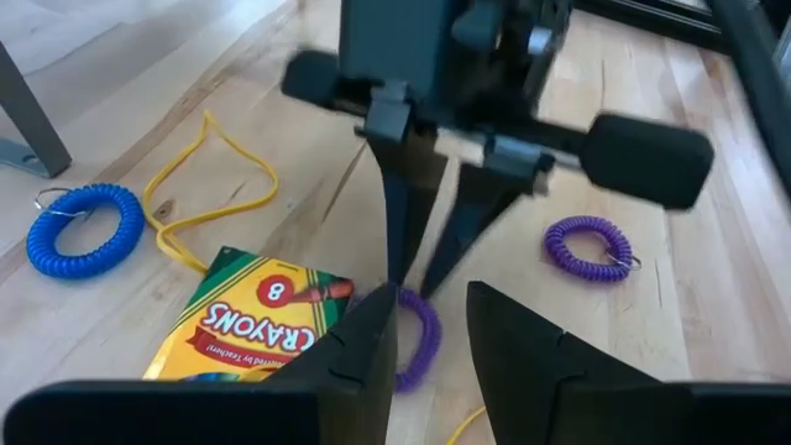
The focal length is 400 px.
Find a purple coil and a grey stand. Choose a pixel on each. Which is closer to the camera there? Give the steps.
Purple coil: at (595, 272), depth ≈ 23.8 cm
Grey stand: at (42, 158), depth ≈ 21.2 cm
Depths: 21.2 < 23.8
Answer: grey stand
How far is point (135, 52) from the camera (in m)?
0.30
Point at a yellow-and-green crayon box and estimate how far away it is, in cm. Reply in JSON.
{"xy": [267, 303], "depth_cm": 18.8}
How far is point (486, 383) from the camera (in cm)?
9.0
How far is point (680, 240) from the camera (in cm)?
27.8
